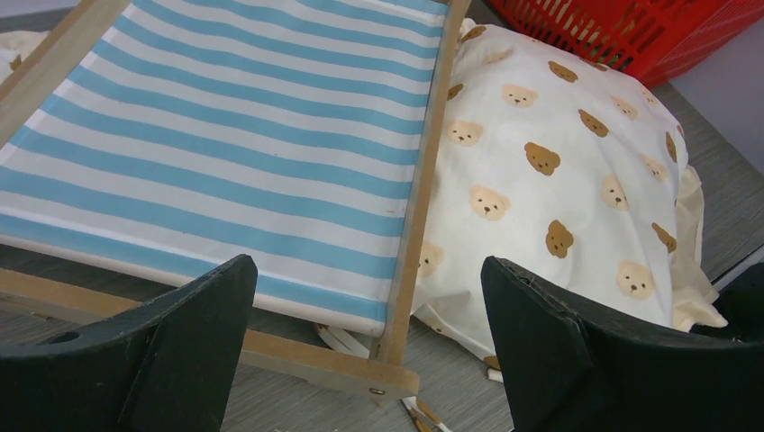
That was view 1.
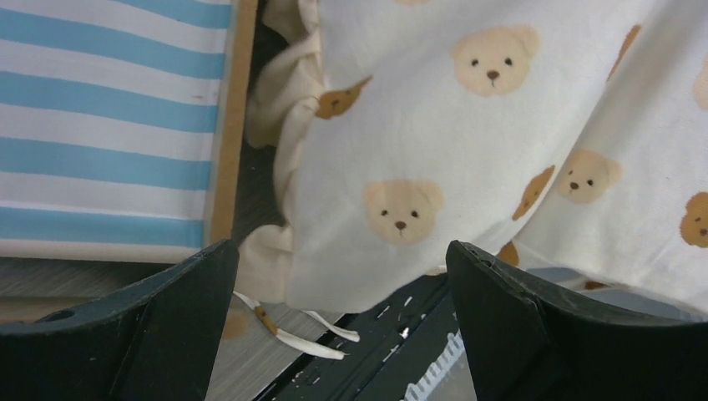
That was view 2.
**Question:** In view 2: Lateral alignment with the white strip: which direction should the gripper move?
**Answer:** Left.

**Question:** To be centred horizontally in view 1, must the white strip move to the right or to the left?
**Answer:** Right.

